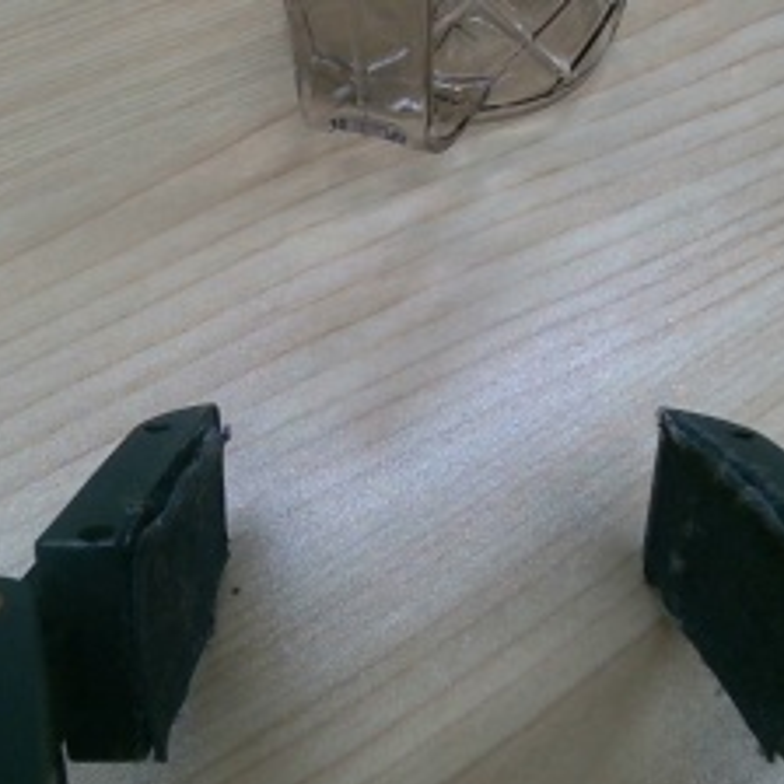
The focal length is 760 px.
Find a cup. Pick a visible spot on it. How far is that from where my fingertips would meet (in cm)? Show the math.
Where the fingertips would meet: pixel (429, 470), depth: about 11.4 cm
Cup: pixel (411, 64), depth: about 13.3 cm
Forward = object depth - fingertip depth = 13.3 - 11.4 = 1.9 cm
Right of the fingertips: about -0.1 cm
Down from the fingertips: about -7.0 cm
Distance = sqrt(forward^2 + right^2 + down^2) = sqrt(1.9^2 + (-0.1)^2 + (-7.0)^2) = 7.3 cm
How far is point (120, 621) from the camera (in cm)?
6.5
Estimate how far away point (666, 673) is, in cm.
9.9
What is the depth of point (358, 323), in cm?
12.6
